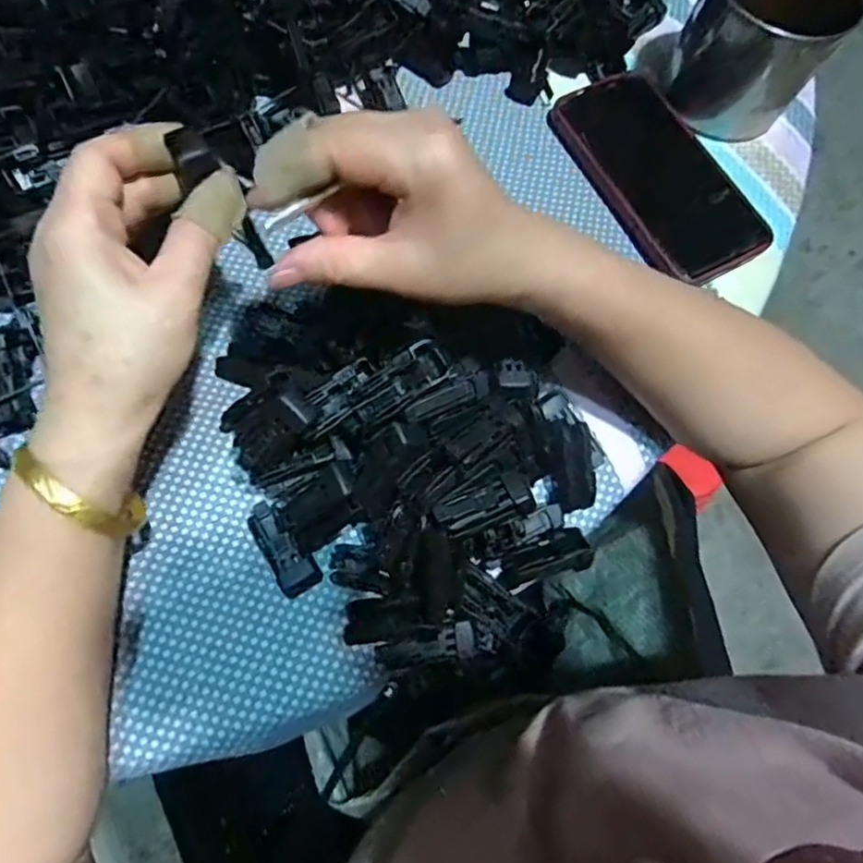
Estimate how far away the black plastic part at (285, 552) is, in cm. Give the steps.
Opposite edges: (257, 504), (306, 591)
Real span parallel to the image plane ≈ 5.0 cm
Span in pixels = √((306 − 257)² + (591 − 504)²) = 100 px
Focal length ≈ 620 px
Depth = focal length × real span / span in pixels = 620 × 5.0 / 100 = 31.0 cm
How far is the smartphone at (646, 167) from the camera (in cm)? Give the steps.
Opposite edges: (578, 89), (728, 271)
Real span parallel to the image plane ≈ 15.6 cm
Span in pixels = √((728 − 578)² + (271 − 89)²) = 236 px
Depth = focal length × real span / span in pixels = 620 × 15.6 / 236 = 41.0 cm
